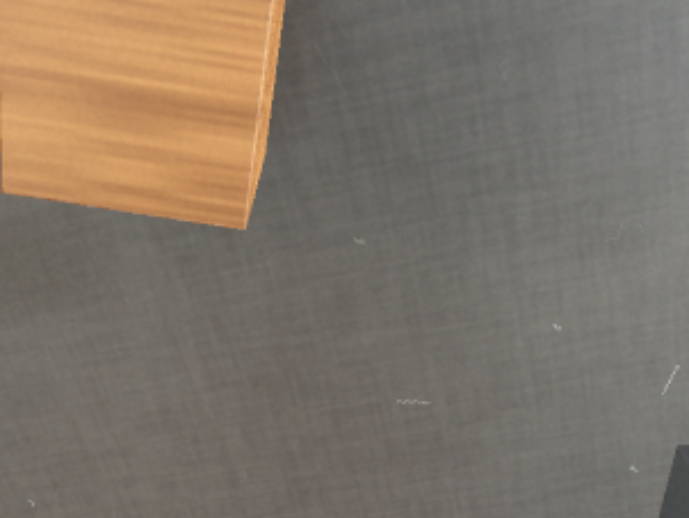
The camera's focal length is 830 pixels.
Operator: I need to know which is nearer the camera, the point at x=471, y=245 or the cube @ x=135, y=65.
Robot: The cube @ x=135, y=65 is closer.
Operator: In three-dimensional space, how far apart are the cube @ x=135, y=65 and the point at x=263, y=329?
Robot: Estimated: 7.4 cm.
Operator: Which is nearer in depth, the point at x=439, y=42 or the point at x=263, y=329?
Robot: That's the point at x=439, y=42.
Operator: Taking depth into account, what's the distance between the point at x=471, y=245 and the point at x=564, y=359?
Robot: Just about 3.5 cm.
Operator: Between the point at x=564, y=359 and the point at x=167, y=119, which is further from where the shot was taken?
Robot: Looks like the point at x=564, y=359.
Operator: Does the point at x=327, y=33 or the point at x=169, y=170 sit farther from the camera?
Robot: The point at x=327, y=33, I'd say.
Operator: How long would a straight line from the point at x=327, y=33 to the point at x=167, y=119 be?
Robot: It comes to 4.3 cm.
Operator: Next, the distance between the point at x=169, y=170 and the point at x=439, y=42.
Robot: About 5.7 cm, straight-line.
